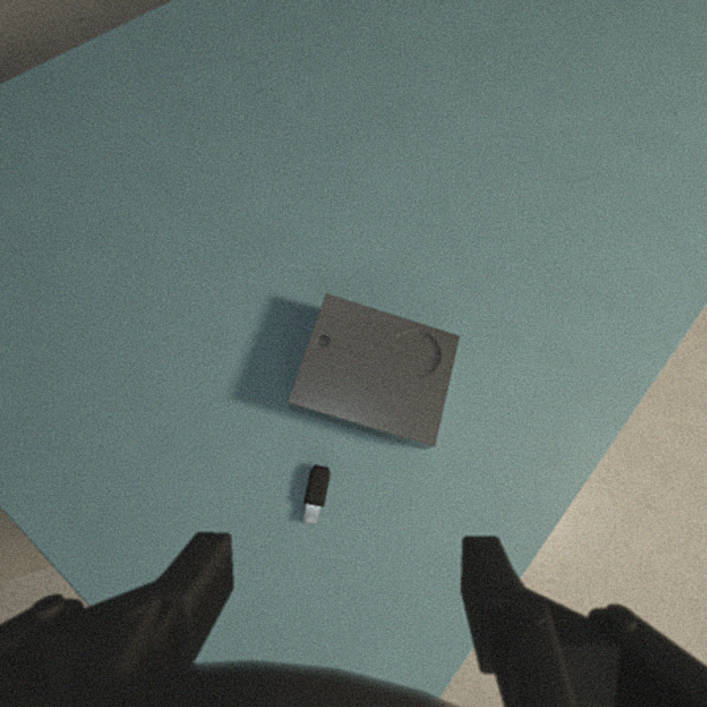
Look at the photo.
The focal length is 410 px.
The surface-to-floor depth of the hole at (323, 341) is 0.007 m.
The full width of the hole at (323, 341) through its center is 0.012 m.
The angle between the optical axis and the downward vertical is 18 degrees.
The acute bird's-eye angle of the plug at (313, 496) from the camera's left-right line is 79 degrees.
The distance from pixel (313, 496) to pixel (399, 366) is 0.137 m.
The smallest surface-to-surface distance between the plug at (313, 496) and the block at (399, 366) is 0.040 m.
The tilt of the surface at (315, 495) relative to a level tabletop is 0 degrees.
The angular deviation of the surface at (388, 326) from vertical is 90 degrees.
